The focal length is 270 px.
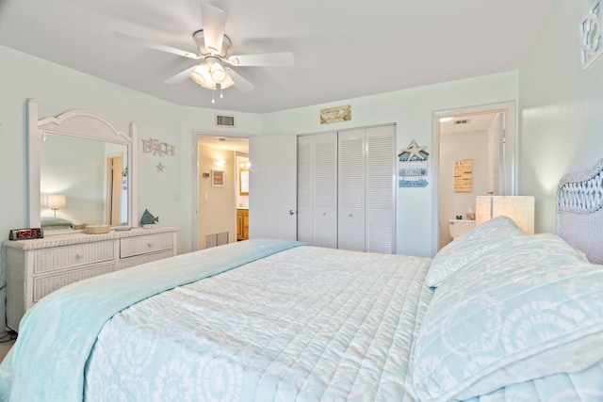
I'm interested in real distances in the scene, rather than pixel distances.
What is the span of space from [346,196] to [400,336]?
2766 mm

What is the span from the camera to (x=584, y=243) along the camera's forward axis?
3.76 ft

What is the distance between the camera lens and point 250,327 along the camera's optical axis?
942 millimetres

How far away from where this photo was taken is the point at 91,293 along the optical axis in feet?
3.74

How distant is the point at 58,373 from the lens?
987mm

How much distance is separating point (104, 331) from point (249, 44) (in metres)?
2.10

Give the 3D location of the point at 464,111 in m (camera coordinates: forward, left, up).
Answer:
(2.89, -1.73, 0.94)

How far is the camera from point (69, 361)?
0.98 meters

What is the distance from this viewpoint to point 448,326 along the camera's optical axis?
0.70 meters

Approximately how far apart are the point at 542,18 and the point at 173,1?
95.3 inches

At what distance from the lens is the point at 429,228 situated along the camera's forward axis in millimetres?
3061

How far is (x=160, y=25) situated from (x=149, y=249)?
2.11 meters

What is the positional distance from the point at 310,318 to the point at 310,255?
100 cm

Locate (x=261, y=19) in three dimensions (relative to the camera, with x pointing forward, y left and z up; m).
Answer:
(1.85, 0.27, 1.23)

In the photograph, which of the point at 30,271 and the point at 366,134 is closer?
the point at 30,271

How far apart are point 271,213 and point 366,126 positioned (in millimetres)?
1753

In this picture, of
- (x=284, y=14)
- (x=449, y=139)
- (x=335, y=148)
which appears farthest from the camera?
(x=449, y=139)

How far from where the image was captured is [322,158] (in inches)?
148

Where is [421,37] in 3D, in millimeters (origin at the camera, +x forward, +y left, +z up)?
(2098, -919, 1255)

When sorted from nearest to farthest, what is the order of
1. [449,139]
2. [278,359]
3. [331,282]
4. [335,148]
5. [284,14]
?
[278,359] < [331,282] < [284,14] < [335,148] < [449,139]

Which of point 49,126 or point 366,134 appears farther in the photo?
point 366,134

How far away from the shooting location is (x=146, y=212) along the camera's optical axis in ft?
10.5

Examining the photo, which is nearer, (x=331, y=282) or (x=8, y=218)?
(x=331, y=282)
